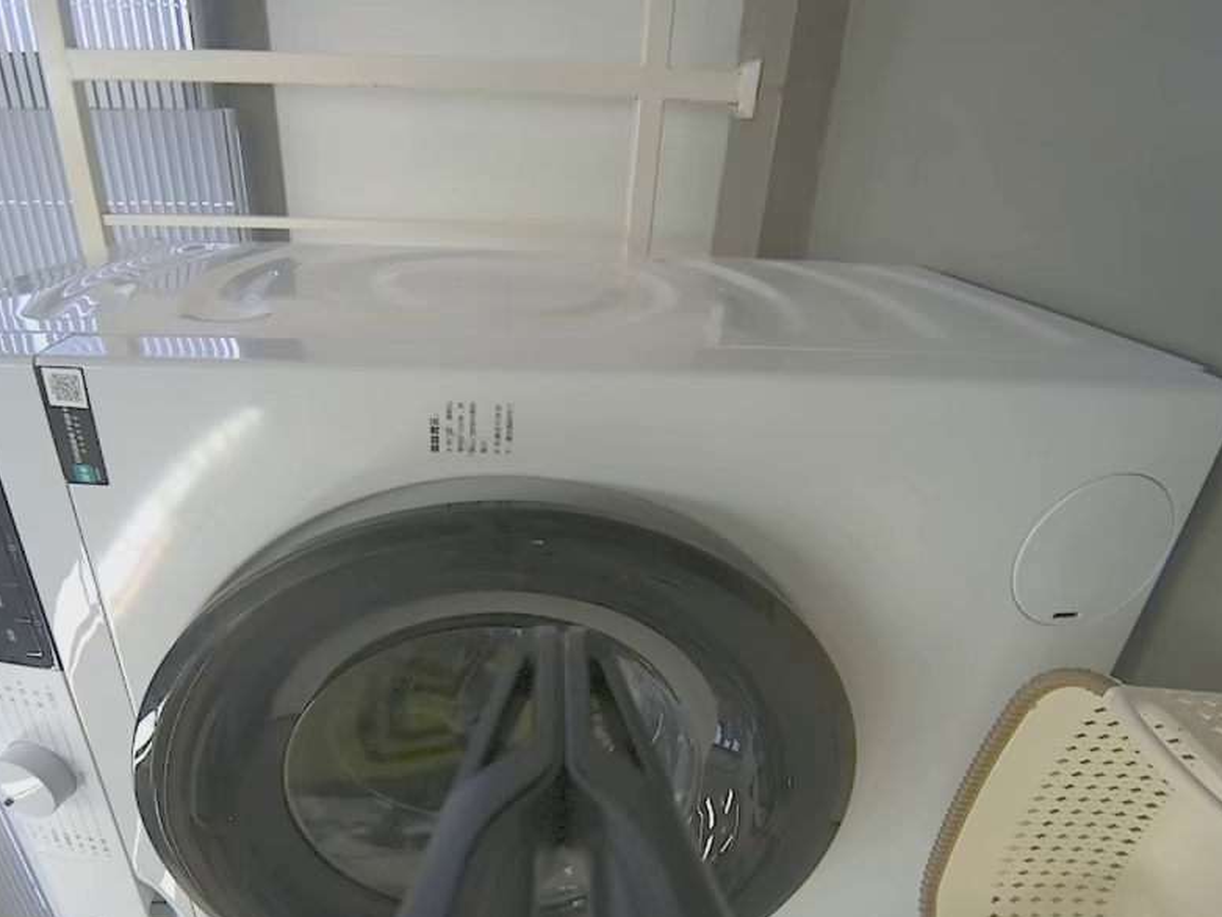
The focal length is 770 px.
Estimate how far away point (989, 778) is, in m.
0.501
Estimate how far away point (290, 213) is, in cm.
107.3
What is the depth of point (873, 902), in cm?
62.2
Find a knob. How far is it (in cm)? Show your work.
Location: (28, 773)
Edges: (3, 752), (57, 806)
Span in pixels = √((57 − 3)² + (806 − 752)²) = 76 px
Real span ≈ 5.0 cm
Distance = focal length × real span / span in pixels = 770 × 5.0 / 76 = 50.7 cm
